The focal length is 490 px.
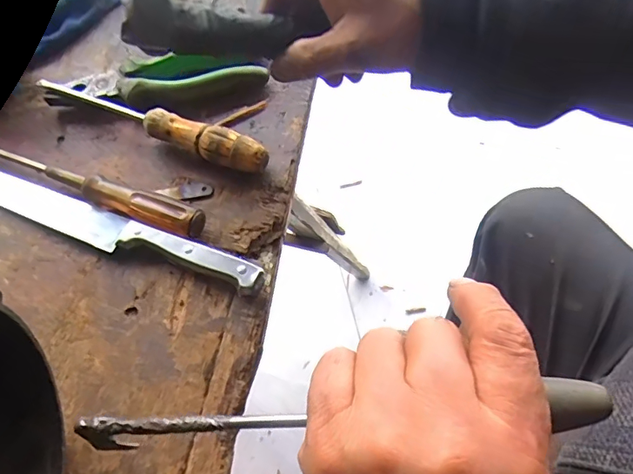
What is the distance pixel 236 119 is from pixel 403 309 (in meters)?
0.658

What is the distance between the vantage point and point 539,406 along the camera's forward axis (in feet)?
0.572

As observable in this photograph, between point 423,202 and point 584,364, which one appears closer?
point 584,364

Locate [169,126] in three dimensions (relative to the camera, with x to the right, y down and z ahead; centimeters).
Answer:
(-12.1, -9.1, 40.1)

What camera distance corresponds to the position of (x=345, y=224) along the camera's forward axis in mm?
1205

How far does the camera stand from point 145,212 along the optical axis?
1.216ft

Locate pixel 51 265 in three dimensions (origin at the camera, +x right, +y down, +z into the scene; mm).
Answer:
(-205, 22, 377)

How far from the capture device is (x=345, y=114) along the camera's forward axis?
1.008 metres

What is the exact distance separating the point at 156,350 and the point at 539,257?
400 millimetres

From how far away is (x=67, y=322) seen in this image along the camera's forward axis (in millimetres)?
355

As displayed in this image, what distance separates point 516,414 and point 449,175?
36.89 inches

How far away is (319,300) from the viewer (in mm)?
993

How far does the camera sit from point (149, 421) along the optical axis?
0.798ft

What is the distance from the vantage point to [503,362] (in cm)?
18.1

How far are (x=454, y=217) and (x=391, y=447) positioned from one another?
0.992 metres

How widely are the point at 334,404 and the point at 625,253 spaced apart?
18.46 inches

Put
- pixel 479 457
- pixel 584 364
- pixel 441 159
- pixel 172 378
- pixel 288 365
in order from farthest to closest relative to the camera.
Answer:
pixel 441 159
pixel 288 365
pixel 584 364
pixel 172 378
pixel 479 457

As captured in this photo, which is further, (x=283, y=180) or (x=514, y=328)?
(x=283, y=180)

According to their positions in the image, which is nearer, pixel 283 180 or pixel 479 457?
pixel 479 457

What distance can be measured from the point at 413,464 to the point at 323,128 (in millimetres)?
939

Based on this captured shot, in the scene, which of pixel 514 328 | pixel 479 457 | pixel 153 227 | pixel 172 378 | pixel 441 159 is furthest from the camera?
pixel 441 159

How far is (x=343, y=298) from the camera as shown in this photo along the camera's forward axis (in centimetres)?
99.9

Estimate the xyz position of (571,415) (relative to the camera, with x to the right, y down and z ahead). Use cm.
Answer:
(9.9, 6.9, 18.9)
